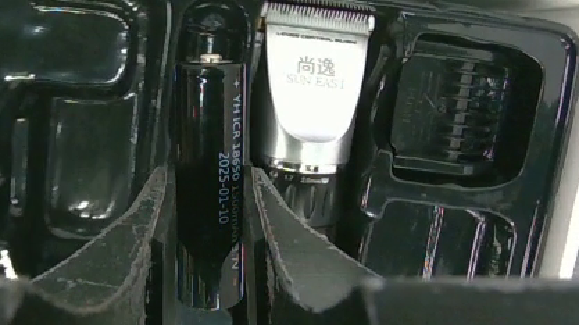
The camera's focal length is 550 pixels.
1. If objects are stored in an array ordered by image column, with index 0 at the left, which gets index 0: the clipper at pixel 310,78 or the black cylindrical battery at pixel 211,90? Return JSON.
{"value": "the black cylindrical battery"}
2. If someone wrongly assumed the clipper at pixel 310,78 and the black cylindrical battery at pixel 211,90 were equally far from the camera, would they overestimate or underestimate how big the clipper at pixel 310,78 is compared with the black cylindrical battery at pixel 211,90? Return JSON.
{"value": "underestimate"}
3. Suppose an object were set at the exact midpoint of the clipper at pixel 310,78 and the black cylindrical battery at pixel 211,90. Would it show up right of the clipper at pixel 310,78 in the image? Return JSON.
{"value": "no"}
